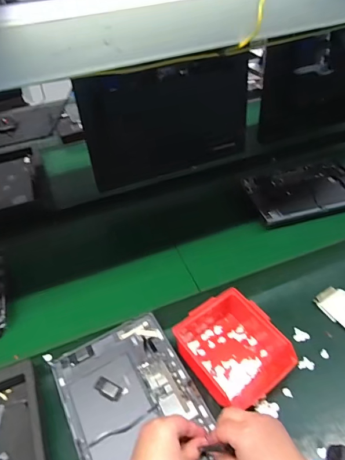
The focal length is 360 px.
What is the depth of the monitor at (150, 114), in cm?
74.8
